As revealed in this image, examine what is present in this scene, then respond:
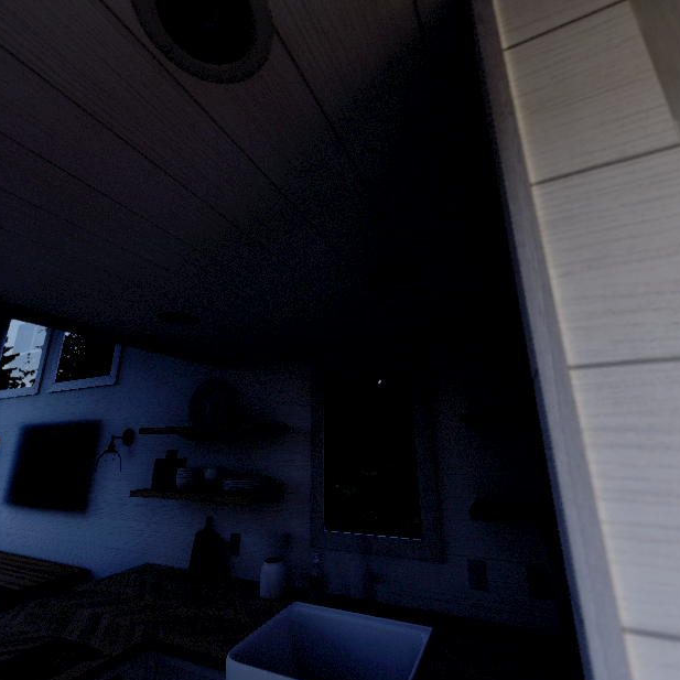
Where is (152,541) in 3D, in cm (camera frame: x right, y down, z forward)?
(-147, 158, 280)

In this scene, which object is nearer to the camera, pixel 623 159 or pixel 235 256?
pixel 623 159

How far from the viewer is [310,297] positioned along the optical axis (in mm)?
1681

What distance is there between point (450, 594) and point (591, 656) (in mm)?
1953

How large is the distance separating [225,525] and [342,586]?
0.96 metres

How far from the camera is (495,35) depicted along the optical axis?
0.47 metres

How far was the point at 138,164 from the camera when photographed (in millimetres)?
866

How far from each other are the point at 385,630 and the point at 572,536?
1.87m

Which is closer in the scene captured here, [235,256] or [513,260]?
[513,260]

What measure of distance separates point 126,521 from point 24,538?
1.45m

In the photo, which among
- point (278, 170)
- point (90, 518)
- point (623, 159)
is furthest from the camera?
point (90, 518)

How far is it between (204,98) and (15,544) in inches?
188

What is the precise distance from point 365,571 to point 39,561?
315 centimetres

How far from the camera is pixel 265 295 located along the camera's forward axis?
1.66 m

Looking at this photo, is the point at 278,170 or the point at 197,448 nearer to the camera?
the point at 278,170

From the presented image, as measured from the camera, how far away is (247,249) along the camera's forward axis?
1.26 m

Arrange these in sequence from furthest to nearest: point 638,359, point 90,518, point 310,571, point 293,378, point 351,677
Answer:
point 90,518 > point 293,378 > point 310,571 > point 351,677 > point 638,359

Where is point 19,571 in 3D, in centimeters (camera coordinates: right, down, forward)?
(-267, 192, 298)

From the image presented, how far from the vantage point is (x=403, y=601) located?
1958 millimetres

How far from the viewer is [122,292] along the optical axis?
5.24 ft

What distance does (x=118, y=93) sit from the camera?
69cm

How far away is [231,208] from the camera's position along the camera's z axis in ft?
3.40

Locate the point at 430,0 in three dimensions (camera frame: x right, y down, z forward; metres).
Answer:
(0.14, -0.53, 0.55)
